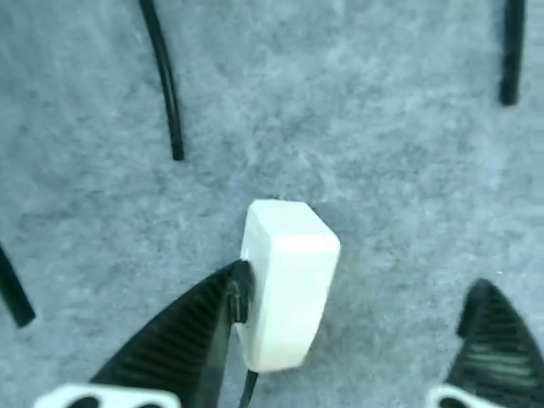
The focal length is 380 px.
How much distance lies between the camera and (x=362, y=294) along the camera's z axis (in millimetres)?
146

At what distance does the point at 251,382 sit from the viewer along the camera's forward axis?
0.520 ft

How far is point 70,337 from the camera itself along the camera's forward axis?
5.72 inches

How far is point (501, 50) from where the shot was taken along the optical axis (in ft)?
0.355

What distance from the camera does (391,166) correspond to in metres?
0.122

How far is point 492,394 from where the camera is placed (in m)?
0.075

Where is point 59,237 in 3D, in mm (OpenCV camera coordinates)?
(-72, 11, 126)

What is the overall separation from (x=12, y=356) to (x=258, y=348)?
0.341 ft

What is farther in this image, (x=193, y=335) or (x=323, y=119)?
(x=323, y=119)

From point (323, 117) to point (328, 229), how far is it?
0.033 meters

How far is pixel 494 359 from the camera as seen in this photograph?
0.273 feet

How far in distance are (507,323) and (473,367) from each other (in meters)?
0.020

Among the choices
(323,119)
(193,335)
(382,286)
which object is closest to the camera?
(193,335)

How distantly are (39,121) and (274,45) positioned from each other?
2.72 inches

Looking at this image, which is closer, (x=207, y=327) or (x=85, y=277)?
(x=207, y=327)

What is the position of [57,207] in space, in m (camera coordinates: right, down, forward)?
(-0.070, 0.001, 0.121)

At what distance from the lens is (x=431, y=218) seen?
5.21 inches

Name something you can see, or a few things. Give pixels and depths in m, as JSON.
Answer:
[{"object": "white rectangular socket block", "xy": [290, 280], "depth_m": 0.106}]
